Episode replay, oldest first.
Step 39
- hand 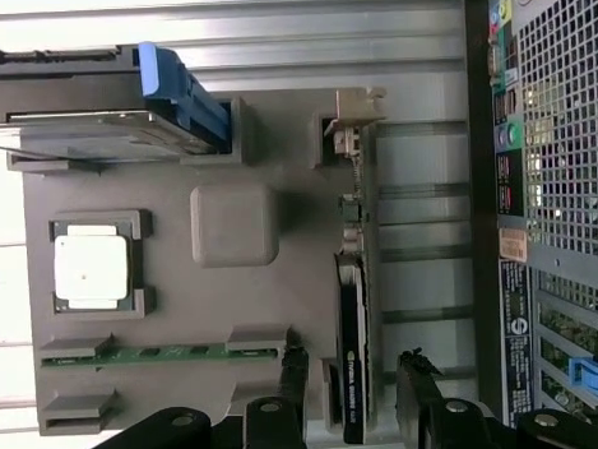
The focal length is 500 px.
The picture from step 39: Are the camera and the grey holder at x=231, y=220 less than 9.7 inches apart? yes
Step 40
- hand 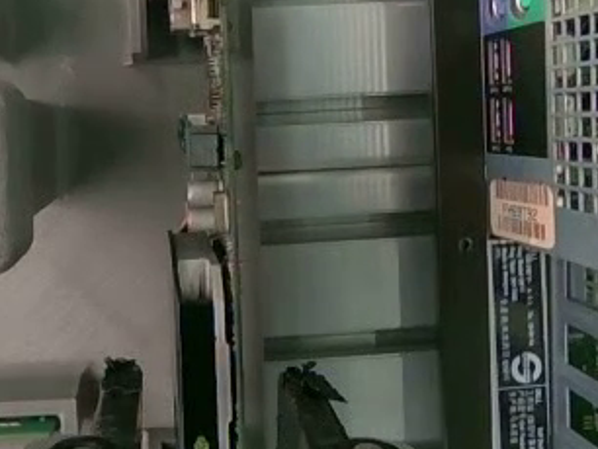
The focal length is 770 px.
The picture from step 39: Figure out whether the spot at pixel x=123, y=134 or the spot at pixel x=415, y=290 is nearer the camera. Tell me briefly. Closer: the spot at pixel x=123, y=134
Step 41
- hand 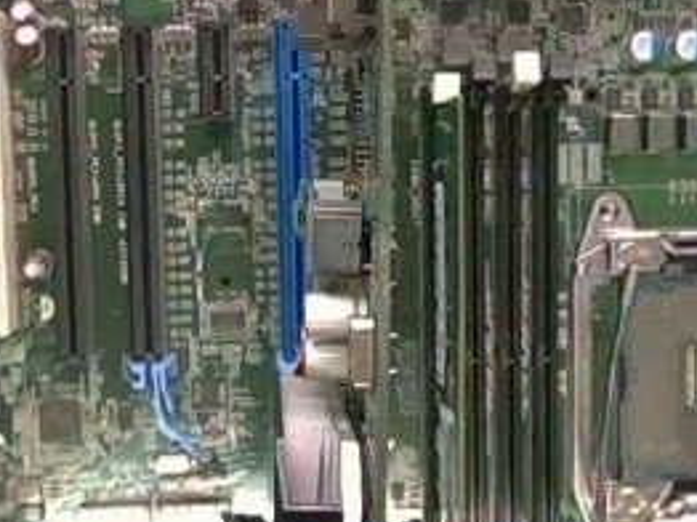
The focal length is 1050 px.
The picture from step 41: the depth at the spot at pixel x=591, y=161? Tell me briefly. About 11.7 inches from the camera.
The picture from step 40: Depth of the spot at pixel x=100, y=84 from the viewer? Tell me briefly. Depth: 9.4 inches.
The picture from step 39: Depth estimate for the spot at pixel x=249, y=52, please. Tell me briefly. 12.4 inches.
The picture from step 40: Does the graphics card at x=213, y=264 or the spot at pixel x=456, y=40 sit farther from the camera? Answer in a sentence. I'd go with the spot at pixel x=456, y=40.
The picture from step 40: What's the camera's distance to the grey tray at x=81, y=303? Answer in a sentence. I'd estimate 9.8 inches.
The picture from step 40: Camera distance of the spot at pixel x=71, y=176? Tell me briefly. 9.5 inches from the camera.
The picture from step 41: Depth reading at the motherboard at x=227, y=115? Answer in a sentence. I'd say 11.0 inches.
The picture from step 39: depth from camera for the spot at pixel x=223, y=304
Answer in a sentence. I'd say 12.5 inches.
